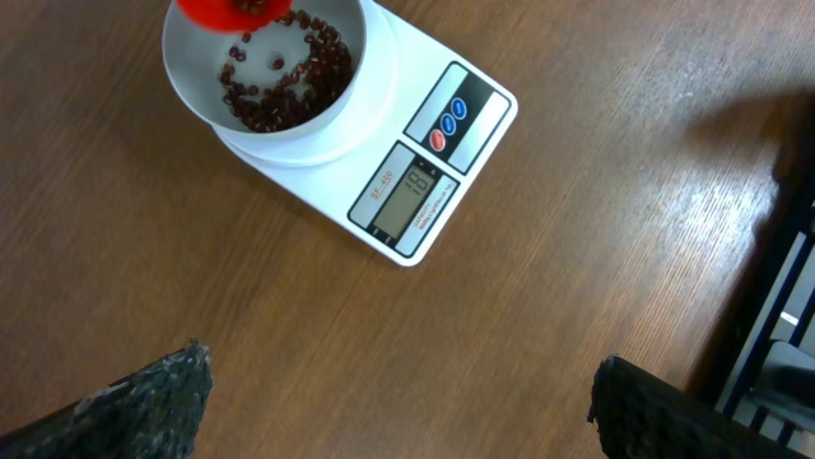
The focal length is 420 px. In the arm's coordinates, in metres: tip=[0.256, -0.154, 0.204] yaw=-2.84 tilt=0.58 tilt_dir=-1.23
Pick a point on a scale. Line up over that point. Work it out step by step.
Scale: at (386, 172)
Spot straight below the gripper: (414, 311)
Gap right in the picture ≈ -0.019 m
Gap up in the picture ≈ 0.099 m
Picture right, in the arm's axes = (cos(yaw), sin(yaw)) = (cos(-2.84), sin(-2.84)) = (-0.955, -0.297)
Picture up, in the arm's axes = (-sin(yaw), cos(yaw)) = (0.297, -0.955)
Move = gap right × picture right + gap up × picture up = -0.019 × (-0.955, -0.297) + 0.099 × (0.297, -0.955) = (0.048, -0.089) m
Target = tip + move = (0.256, -0.154) + (0.048, -0.089) = (0.304, -0.243) m
Length of the move = √(0.048² + (-0.089)²) = 0.101 m
Lined up before the move (within 0.02 m)? 0.101 ≥ 0.02, so no
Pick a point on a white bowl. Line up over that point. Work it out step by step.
White bowl: at (194, 46)
Spot straight below the gripper: (414, 311)
Gap right in the picture ≈ -0.138 m
Gap up in the picture ≈ 0.169 m
Picture right, in the arm's axes = (cos(yaw), sin(yaw)) = (cos(-2.84), sin(-2.84)) = (-0.955, -0.297)
Picture up, in the arm's axes = (-sin(yaw), cos(yaw)) = (0.297, -0.955)
Move = gap right × picture right + gap up × picture up = -0.138 × (-0.955, -0.297) + 0.169 × (0.297, -0.955) = (0.182, -0.120) m
Target = tip + move = (0.256, -0.154) + (0.182, -0.120) = (0.438, -0.274) m
Length of the move = √(0.182² + (-0.120)²) = 0.218 m
Lined up before the move (within 0.02 m)? 0.218 ≥ 0.02, so no
